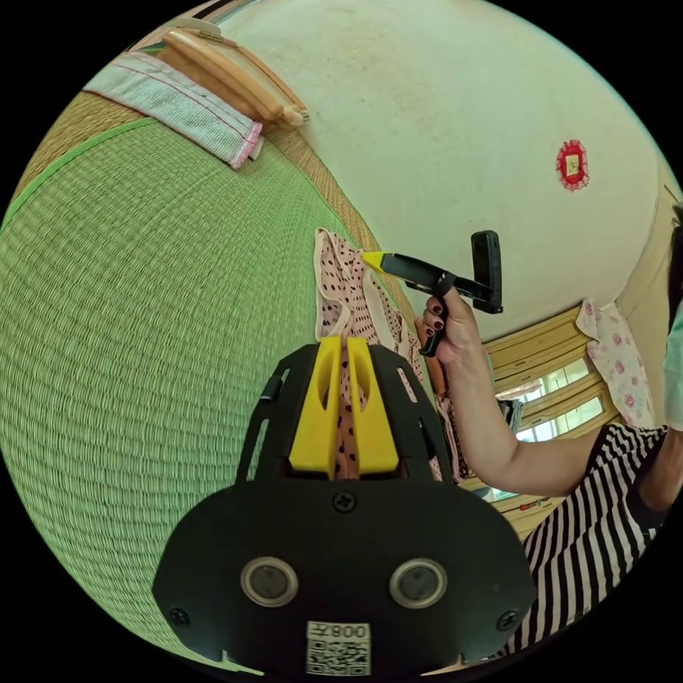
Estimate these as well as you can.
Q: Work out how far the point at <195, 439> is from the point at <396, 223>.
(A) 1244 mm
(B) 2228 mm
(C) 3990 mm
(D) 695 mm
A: (A) 1244 mm
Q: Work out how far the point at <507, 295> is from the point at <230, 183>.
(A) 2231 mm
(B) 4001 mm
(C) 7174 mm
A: (A) 2231 mm
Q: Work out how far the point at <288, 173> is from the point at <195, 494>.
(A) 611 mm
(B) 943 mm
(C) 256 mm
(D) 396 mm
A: (A) 611 mm
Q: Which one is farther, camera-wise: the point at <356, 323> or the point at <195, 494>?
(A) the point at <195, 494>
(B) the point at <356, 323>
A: (B) the point at <356, 323>
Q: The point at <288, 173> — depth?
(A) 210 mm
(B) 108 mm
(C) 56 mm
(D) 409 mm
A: (D) 409 mm
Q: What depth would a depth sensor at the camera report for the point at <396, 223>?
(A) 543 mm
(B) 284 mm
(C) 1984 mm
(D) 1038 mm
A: (D) 1038 mm
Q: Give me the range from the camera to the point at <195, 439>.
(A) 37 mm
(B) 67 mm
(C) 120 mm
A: (C) 120 mm
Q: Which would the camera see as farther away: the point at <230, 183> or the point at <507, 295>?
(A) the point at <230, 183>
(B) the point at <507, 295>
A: (B) the point at <507, 295>
